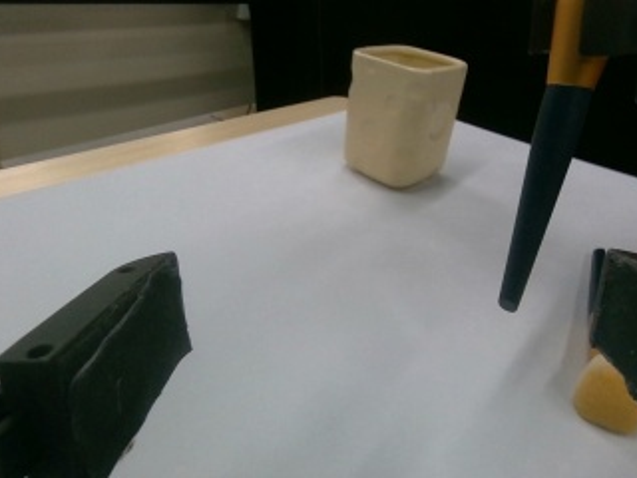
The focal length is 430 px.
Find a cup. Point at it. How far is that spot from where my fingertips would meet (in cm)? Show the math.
Where the fingertips would meet: at (381, 268), depth ≈ 11.4 cm
Cup: at (407, 84), depth ≈ 34.3 cm
Forward = object depth − fingertip depth = 34.3 − 11.4 = 22.9 cm
Right of the fingertips ≈ 4.0 cm
Down from the fingertips ≈ -13.1 cm
Distance = √(forward² + right² + down²) = √(22.9² + 4.0² + (-13.1)²) = 26.7 cm
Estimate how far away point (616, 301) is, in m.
0.084
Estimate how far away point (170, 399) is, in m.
0.201
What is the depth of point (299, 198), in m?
0.371
